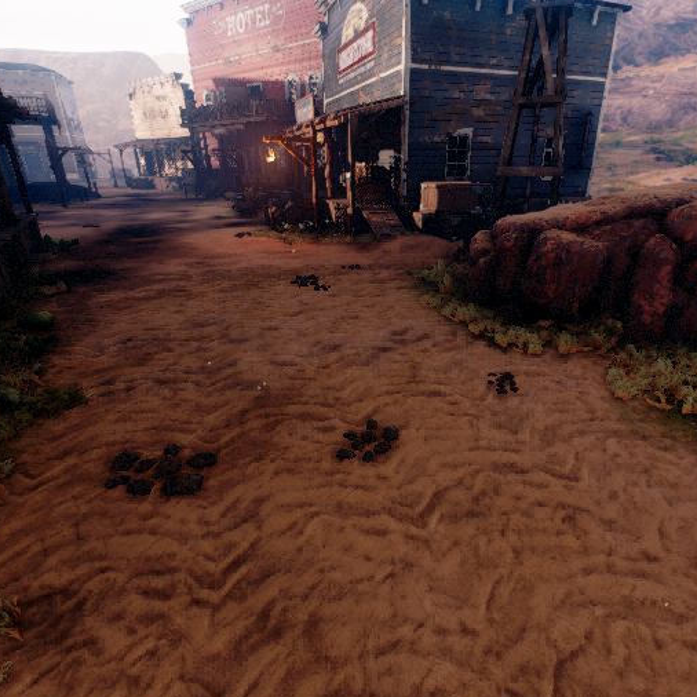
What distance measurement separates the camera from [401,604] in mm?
2593

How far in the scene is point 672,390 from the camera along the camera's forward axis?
4703mm

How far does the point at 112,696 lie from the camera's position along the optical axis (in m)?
2.24

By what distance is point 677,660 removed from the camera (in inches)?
85.7

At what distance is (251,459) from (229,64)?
36.8 m

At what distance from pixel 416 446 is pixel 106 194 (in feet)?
126

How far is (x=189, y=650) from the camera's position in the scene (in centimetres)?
244

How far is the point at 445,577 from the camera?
9.03 ft

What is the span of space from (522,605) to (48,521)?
11.0 ft

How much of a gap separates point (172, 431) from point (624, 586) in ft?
12.8

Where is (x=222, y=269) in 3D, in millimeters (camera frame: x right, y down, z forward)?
(-3022, -1923, 11003)

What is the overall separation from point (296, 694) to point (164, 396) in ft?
11.8

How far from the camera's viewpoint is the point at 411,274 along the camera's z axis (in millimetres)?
9982

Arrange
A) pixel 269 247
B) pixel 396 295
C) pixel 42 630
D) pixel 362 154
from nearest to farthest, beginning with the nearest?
pixel 42 630 → pixel 396 295 → pixel 269 247 → pixel 362 154

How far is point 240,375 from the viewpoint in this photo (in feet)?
18.2

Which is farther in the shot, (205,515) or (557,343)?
(557,343)

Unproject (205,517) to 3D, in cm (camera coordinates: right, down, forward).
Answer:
(-104, 125, 334)

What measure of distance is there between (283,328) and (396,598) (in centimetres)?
495

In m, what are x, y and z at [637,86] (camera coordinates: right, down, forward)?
(32.43, -29.41, 47.39)

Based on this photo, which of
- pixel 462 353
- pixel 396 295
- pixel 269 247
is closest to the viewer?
pixel 462 353

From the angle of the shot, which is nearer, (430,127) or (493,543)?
(493,543)

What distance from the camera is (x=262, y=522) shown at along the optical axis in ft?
10.7

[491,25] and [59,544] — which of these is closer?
[59,544]
